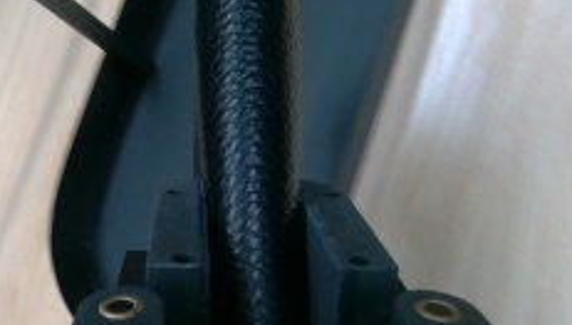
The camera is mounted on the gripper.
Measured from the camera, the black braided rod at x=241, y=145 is 10 centimetres away.
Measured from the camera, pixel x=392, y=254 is 23 centimetres away.
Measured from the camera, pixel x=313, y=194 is 11 centimetres away.
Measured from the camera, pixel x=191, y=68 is 31 centimetres away.
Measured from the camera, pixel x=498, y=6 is 25 centimetres away.
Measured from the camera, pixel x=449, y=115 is 24 centimetres away.
